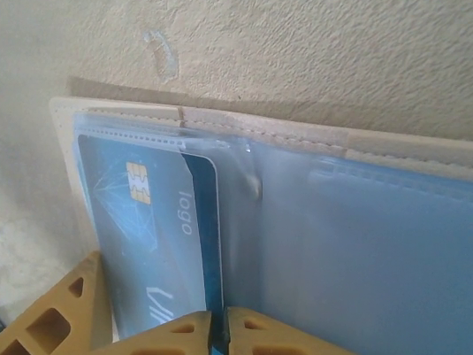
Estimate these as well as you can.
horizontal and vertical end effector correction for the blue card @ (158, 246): 0.7 in to the left; 0.6 in up
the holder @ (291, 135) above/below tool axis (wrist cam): 2.0 in up
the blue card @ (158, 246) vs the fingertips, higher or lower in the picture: higher
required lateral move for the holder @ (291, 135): right
